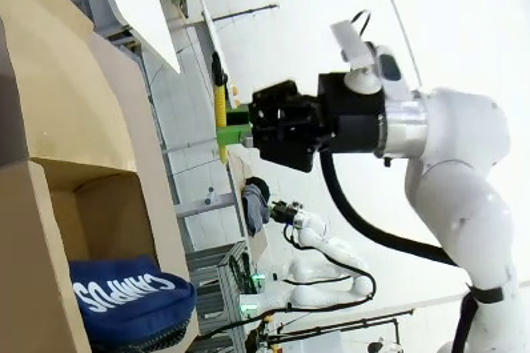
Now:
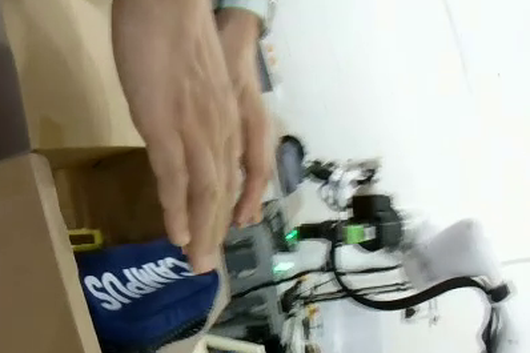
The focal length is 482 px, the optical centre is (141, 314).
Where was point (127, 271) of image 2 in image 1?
[110, 282]
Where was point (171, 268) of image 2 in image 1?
[149, 283]
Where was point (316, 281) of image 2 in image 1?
[281, 321]
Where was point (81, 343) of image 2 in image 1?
[73, 339]
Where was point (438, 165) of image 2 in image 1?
[399, 205]
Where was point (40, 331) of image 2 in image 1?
[33, 329]
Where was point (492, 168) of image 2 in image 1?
hidden
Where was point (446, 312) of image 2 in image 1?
[411, 347]
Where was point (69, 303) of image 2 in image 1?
[62, 301]
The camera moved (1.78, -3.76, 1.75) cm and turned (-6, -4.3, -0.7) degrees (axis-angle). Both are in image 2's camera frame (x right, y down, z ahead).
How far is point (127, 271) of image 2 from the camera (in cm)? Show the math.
Same point in image 1: (110, 282)
Lens distortion: small
Corrected for the turn = (110, 282) rotated by (6, 4.3, 0.7) degrees = (147, 231)
Parallax in y = 231 - 271 = -40 px
Pixels from centre = 231 - 314 = -83 px
Depth = (focal length * move down - pixels from centre * move ahead) / parallax = (482 * (-3.76) - (-83) * 1.75) / (-40) = (-1812.32 - (-145.25)) / (-40) = -1667.07 / (-40) = 41.7 cm
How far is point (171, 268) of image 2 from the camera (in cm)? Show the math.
Same point in image 1: (149, 283)
Lens distortion: small
Corrected for the turn = (149, 283) rotated by (6, 4.3, 0.7) degrees = (186, 232)
Parallax in y = 232 - 268 = -36 px
Pixels from centre = 232 - 314 = -82 px
Depth = (focal length * move down - pixels from centre * move ahead) / parallax = (482 * (-3.76) - (-82) * 1.75) / (-36) = (-1812.32 - (-143.5)) / (-36) = -1668.82 / (-36) = 46.4 cm
